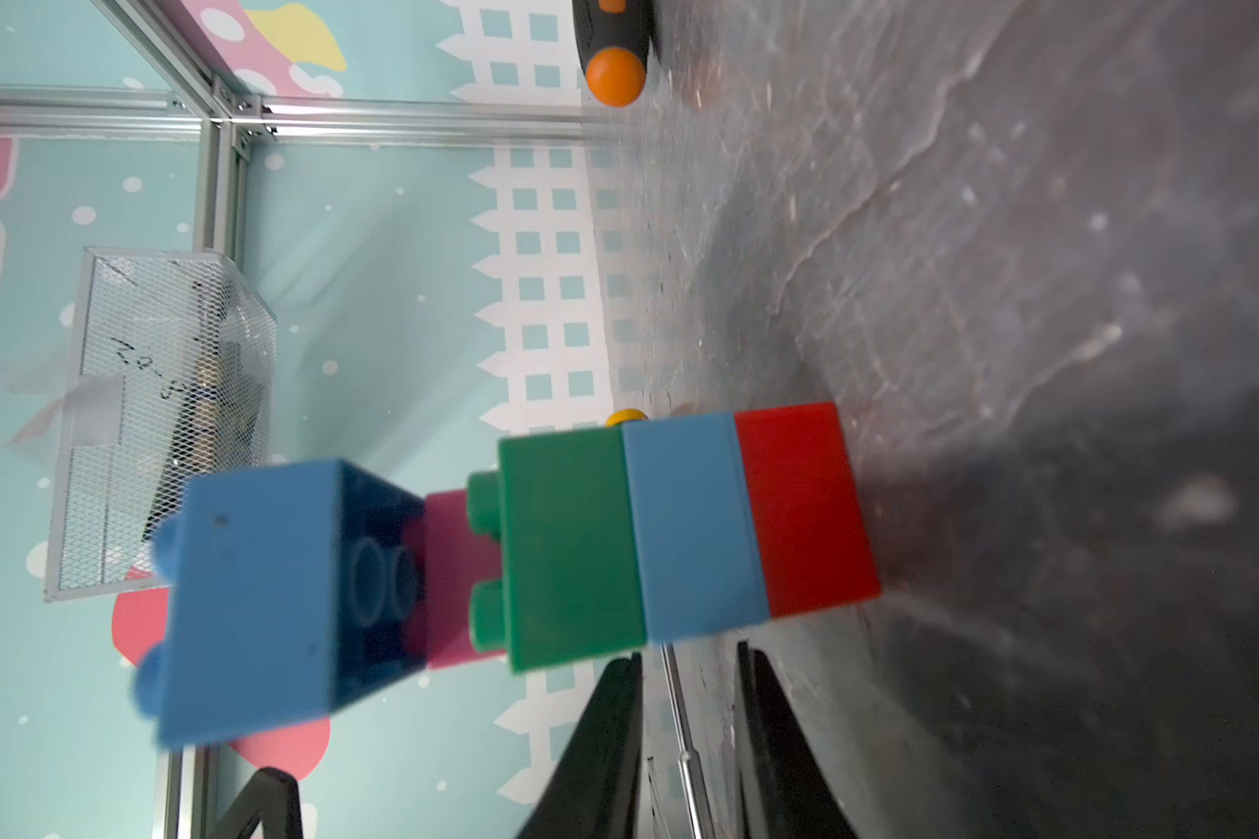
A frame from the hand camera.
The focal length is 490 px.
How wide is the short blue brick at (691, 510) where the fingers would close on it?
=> 1.8cm.
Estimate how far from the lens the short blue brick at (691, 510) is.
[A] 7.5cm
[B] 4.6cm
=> A
